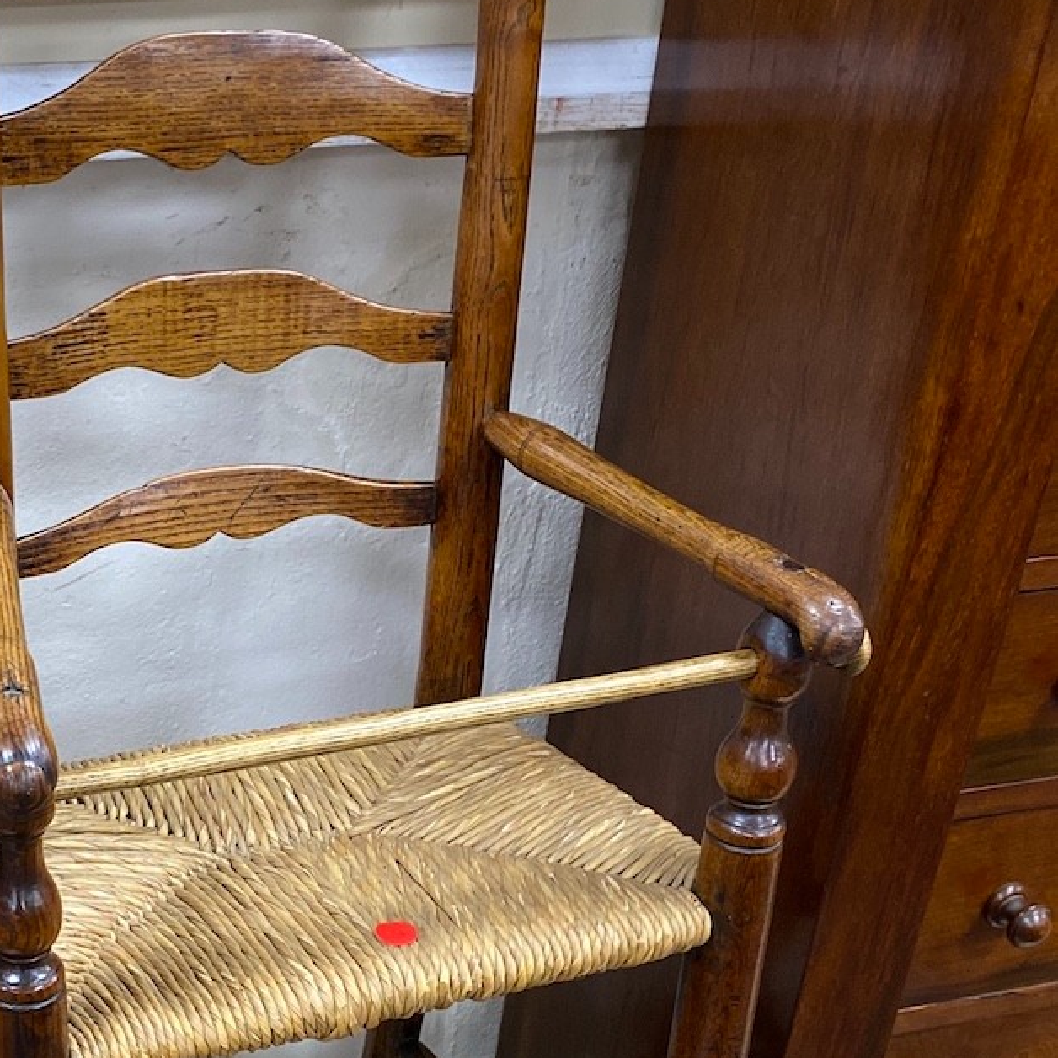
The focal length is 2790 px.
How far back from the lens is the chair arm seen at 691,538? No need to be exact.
1.5 m
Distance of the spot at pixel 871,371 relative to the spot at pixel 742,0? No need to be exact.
0.3 m
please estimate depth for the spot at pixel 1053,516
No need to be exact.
1.5 m
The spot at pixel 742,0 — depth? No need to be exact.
1.7 m
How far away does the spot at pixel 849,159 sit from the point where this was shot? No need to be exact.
1.6 m
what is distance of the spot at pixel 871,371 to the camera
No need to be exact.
1.6 m
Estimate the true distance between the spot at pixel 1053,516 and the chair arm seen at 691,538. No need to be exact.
0.2 m
